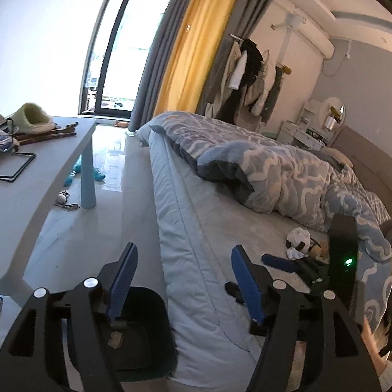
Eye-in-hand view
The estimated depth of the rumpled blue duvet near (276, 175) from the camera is 42 centimeters.
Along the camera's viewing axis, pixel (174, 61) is 150 centimeters out.
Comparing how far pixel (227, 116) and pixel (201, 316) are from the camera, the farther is pixel (227, 116).
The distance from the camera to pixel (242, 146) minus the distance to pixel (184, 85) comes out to -125 centimeters.
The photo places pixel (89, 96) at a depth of 176 centimeters.
